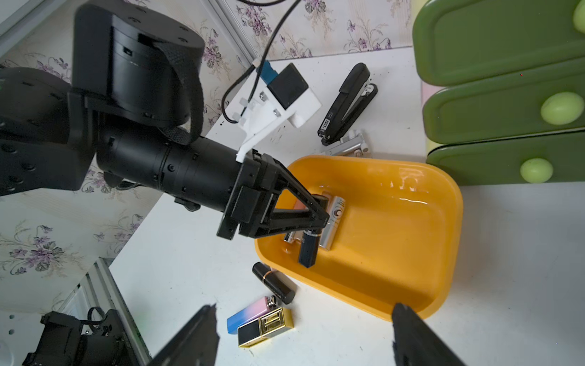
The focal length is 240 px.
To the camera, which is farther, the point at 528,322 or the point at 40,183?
the point at 528,322

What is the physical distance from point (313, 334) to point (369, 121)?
0.333m

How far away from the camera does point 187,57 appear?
159 mm

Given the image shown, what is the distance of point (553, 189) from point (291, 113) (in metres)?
0.297

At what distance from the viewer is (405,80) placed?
0.440 meters

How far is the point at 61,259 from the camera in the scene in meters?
0.612

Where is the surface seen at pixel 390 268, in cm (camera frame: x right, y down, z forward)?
(12.1, 9.8, 29.0)

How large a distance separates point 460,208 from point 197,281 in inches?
16.79

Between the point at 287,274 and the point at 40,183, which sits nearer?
the point at 40,183

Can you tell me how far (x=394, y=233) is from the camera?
12.12 inches

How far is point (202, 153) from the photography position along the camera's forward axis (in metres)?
0.198

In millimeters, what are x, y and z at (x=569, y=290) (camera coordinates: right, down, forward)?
(255, 92, 210)

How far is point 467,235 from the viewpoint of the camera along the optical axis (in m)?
0.270

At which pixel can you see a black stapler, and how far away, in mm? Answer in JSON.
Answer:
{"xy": [347, 103], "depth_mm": 431}

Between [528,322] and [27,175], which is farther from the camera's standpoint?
[528,322]

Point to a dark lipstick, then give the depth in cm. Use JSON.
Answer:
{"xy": [307, 251], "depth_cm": 26.4}

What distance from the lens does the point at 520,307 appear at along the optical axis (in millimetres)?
220

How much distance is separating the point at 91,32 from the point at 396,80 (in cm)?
45.3

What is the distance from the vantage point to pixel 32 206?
21.92 inches
